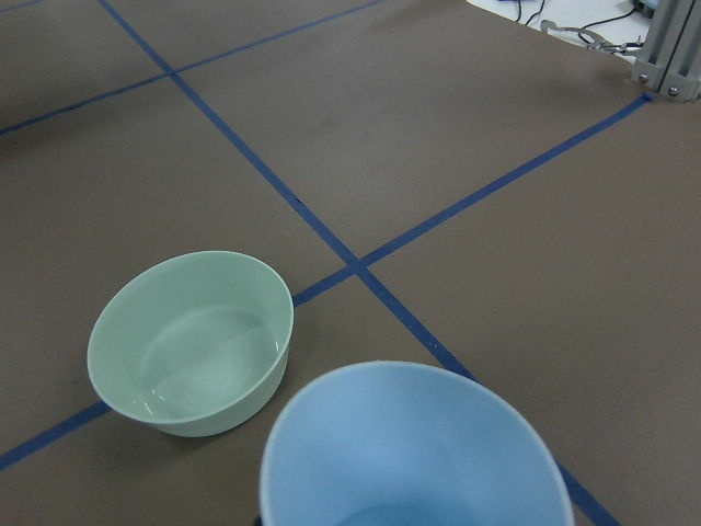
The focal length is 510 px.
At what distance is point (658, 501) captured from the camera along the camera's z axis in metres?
0.258

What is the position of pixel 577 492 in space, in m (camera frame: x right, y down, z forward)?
(0.119, 0.121, 0.264)

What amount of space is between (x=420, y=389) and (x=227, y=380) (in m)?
0.182

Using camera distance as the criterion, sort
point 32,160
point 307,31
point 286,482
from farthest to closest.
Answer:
point 307,31
point 32,160
point 286,482

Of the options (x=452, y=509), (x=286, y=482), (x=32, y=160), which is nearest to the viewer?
(x=286, y=482)

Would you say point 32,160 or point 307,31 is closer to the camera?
point 32,160

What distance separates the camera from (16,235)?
43.4cm

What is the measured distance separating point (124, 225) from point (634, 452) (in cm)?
40.6

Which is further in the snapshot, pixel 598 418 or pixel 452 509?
pixel 598 418

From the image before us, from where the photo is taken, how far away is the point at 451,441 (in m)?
0.174

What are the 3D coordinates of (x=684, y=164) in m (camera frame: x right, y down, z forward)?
(0.288, -0.083, 0.435)

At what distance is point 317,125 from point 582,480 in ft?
1.287

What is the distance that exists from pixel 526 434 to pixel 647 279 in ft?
0.822

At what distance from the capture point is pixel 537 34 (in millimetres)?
623

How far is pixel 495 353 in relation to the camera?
0.324 metres

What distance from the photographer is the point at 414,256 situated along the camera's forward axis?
38.6 cm

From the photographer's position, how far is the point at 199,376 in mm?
324

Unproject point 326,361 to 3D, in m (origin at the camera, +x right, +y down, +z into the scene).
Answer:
(-0.015, 0.065, 0.328)

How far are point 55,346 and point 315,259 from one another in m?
0.193

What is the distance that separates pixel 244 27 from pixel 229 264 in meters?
0.486

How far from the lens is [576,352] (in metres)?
0.320

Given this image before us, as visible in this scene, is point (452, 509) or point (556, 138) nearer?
point (452, 509)

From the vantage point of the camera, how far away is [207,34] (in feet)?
2.269
